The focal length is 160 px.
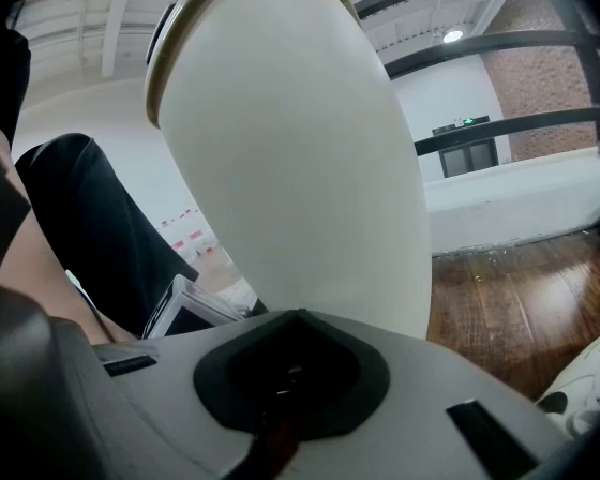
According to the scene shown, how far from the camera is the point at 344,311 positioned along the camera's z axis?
11.0 cm

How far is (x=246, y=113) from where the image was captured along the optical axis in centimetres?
6.7

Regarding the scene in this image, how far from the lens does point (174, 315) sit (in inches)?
3.41

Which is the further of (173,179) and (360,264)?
(173,179)

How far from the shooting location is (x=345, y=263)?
0.099 m

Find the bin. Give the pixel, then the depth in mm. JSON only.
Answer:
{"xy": [300, 168], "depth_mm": 79}

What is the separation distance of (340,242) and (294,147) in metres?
0.059

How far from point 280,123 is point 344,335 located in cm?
11.4

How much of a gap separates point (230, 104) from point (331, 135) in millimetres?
57

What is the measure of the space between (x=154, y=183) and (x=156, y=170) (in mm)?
190

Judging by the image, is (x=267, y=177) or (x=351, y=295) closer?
(x=267, y=177)

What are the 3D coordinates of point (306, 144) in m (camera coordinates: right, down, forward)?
(0.004, -0.049, 0.075)

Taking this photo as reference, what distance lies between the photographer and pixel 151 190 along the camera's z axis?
1.572 meters

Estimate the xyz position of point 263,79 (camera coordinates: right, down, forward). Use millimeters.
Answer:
(-20, -85, 62)

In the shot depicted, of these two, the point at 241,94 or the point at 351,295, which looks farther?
the point at 351,295

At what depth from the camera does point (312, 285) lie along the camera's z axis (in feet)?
0.337

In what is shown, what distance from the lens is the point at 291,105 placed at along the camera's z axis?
6.7cm

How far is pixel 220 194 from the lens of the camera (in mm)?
85
